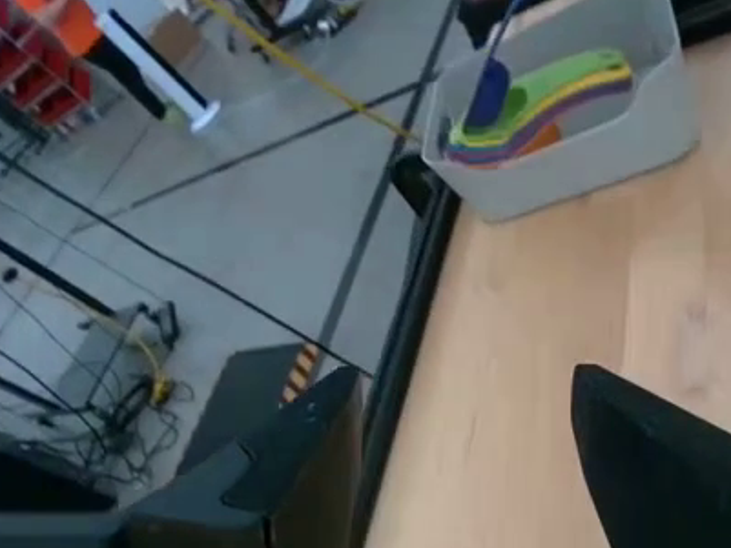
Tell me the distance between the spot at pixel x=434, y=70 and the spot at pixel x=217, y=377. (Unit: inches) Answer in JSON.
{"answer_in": 64.1}

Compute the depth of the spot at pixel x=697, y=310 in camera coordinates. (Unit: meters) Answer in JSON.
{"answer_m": 0.327}

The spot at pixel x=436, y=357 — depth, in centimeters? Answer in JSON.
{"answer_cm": 43.6}

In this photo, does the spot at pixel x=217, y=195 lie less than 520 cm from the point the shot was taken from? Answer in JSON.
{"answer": true}

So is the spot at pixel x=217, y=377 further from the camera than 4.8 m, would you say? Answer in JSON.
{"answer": false}

